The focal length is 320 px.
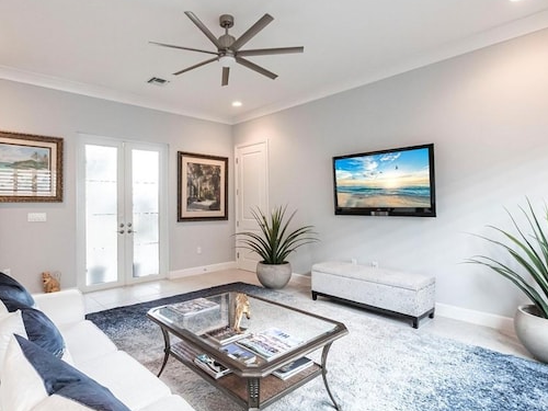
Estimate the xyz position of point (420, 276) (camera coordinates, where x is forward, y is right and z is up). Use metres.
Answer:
(3.62, 1.56, -0.77)

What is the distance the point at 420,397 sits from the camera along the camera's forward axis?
84.8 inches

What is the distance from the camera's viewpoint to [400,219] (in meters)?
4.03

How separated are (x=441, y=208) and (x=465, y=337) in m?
1.31

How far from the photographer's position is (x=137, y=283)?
482 centimetres

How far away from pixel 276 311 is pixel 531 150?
281 cm

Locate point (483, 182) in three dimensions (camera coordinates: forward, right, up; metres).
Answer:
(3.45, 2.10, 0.24)

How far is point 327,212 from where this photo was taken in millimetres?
4744

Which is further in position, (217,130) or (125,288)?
(217,130)

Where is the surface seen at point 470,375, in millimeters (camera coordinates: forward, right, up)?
(2436, 1386, -1210)

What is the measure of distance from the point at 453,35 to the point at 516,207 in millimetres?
1802

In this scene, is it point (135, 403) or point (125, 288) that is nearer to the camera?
point (135, 403)

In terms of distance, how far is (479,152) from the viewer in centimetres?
347

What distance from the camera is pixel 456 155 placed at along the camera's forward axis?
362 centimetres

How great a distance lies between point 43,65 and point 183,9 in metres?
2.15

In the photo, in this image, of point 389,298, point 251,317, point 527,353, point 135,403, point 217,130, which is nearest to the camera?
point 135,403

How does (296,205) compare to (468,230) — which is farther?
(296,205)

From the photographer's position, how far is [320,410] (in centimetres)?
198

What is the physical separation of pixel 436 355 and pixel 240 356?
6.06 ft

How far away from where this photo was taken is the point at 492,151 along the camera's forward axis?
134 inches

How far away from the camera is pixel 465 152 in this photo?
3.57m

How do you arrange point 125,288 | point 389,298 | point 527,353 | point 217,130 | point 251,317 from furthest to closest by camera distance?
1. point 217,130
2. point 125,288
3. point 389,298
4. point 527,353
5. point 251,317

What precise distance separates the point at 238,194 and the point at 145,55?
10.2 ft
